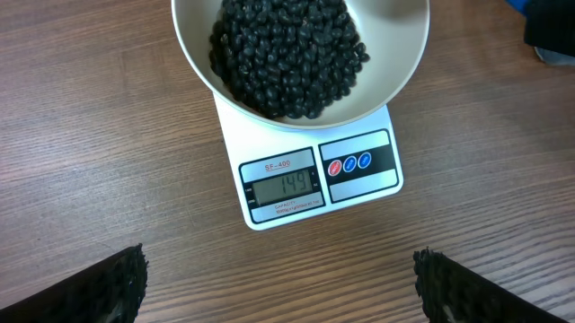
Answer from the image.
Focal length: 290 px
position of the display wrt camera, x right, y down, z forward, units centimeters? (-1.1, 2.4, 26.0)
